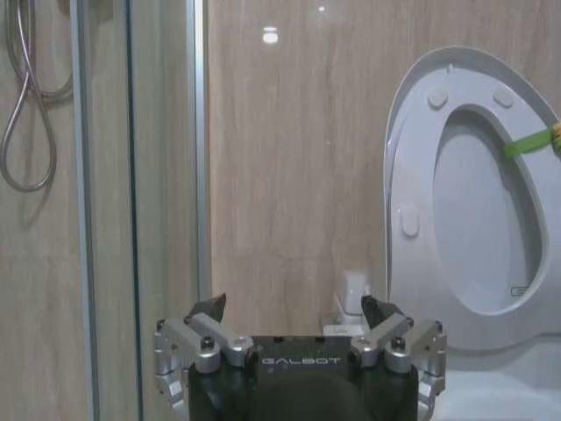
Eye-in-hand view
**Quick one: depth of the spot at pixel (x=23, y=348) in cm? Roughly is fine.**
It's 82 cm away.

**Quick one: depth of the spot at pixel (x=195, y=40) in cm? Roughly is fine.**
It's 77 cm away.

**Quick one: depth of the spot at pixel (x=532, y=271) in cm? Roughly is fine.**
It's 55 cm away.

